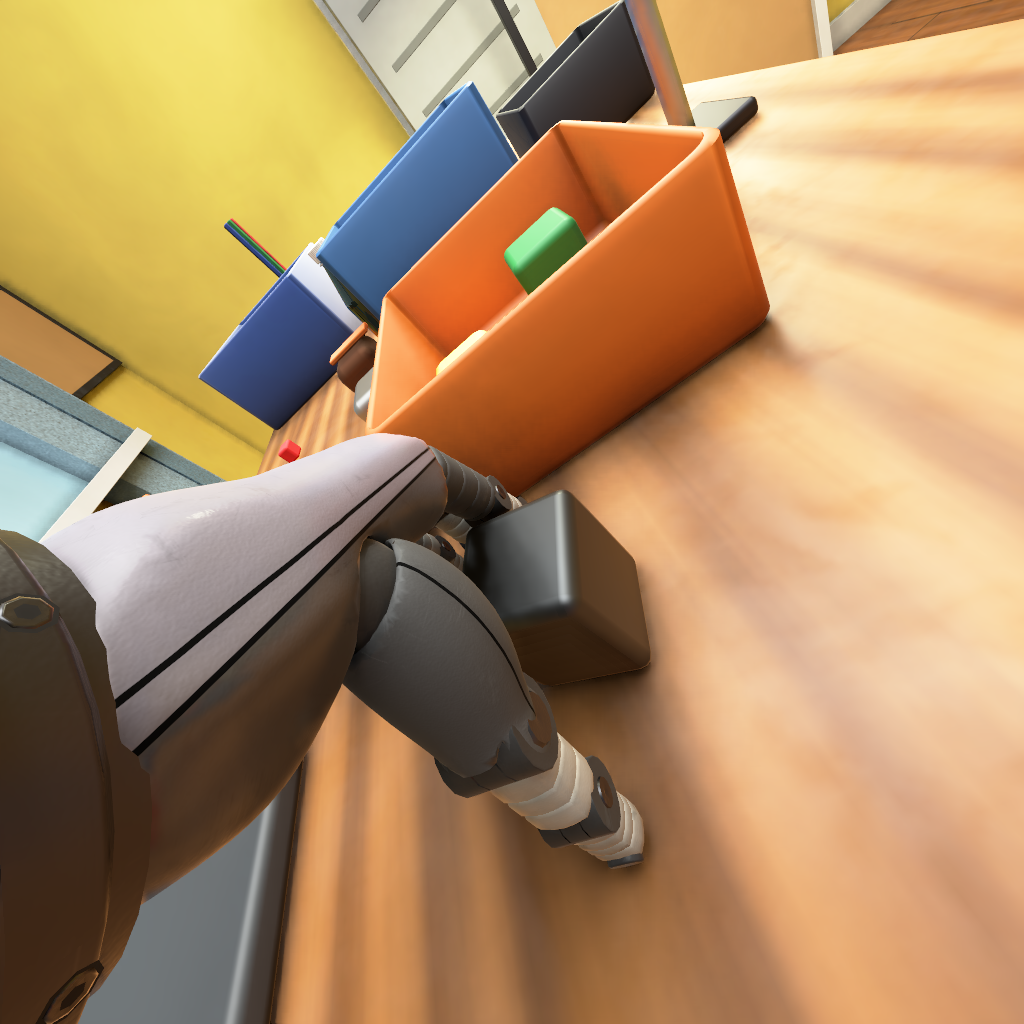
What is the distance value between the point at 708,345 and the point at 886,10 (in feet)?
8.923

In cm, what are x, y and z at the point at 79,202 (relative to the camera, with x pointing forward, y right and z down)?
(155.3, -154.4, -110.5)

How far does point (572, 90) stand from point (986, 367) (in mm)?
493

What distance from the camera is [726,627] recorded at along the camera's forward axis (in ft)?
0.456

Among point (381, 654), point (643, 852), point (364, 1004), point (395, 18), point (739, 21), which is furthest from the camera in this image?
point (739, 21)

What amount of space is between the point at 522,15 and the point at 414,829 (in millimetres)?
2026

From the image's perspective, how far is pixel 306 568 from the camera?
6.0cm

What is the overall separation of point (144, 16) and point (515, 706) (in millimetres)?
2285

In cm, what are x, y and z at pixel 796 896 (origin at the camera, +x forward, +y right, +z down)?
(10.0, 6.5, 8.8)

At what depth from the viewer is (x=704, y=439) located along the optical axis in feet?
0.601

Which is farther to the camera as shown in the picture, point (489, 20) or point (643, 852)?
point (489, 20)

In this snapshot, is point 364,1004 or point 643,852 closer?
point 643,852

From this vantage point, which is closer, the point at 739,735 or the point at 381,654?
the point at 381,654

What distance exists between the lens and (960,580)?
111mm

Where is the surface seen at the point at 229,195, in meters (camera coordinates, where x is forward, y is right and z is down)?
(1.629, -1.058, -1.185)

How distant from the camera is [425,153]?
1.113 ft

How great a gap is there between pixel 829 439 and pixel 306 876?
27.5cm

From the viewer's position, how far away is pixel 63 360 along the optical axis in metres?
1.654

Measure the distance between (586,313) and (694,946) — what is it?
20.0cm

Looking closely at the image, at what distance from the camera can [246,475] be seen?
6.901 ft

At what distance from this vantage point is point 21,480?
1283 millimetres

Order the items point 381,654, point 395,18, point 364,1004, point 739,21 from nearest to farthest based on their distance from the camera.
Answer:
point 381,654 < point 364,1004 < point 395,18 < point 739,21

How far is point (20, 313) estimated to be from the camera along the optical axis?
1629 mm
